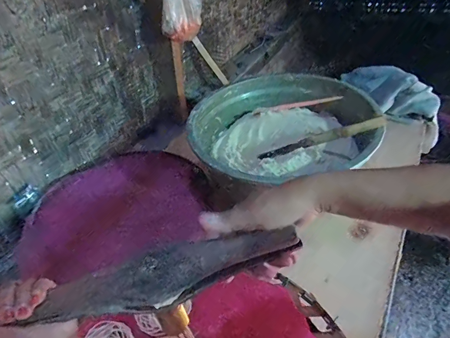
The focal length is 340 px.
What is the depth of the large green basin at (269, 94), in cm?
80.7
